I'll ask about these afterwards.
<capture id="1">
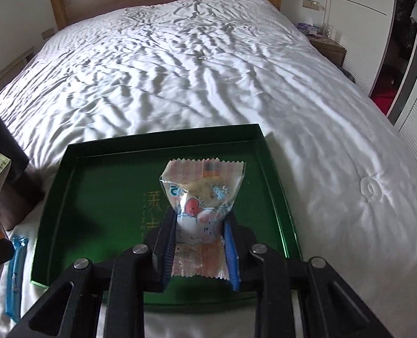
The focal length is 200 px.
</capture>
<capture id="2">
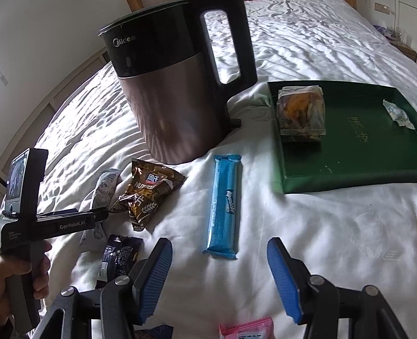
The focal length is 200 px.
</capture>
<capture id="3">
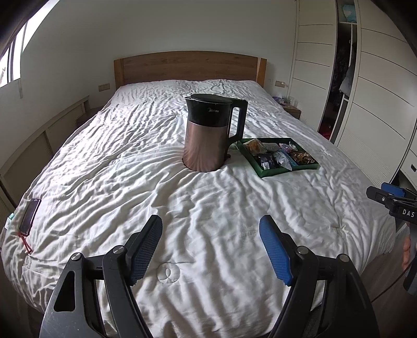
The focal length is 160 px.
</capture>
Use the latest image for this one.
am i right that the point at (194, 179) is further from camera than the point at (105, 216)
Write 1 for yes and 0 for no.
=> 1
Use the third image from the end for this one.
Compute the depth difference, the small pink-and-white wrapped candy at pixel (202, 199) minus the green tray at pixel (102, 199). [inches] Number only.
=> -5.0
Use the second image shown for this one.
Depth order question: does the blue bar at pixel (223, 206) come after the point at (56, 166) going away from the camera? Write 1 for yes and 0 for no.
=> 0
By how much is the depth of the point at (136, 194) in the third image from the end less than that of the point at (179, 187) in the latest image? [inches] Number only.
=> 7.7
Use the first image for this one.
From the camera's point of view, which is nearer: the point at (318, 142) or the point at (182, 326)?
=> point at (182, 326)
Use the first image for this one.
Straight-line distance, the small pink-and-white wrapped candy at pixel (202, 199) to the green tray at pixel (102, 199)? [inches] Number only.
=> 7.3
